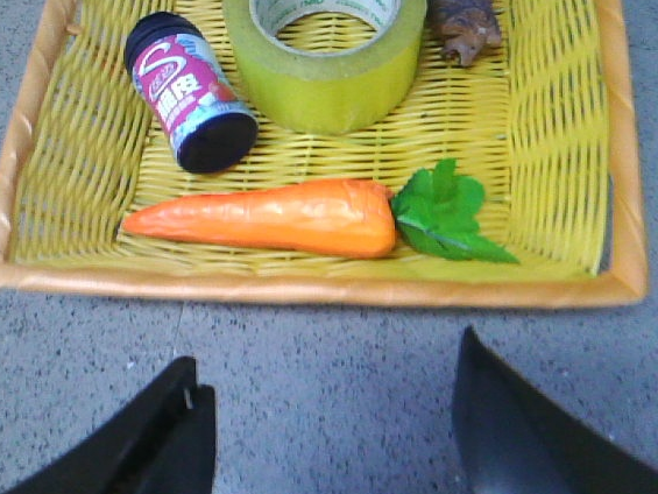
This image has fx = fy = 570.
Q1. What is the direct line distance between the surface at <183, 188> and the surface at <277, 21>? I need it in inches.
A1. 4.8

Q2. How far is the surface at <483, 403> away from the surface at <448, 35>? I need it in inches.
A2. 11.4

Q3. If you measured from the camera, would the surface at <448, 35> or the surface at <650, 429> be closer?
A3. surface at <650, 429>

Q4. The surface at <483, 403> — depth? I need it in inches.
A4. 3.8

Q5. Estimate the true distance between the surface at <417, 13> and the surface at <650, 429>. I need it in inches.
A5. 9.4

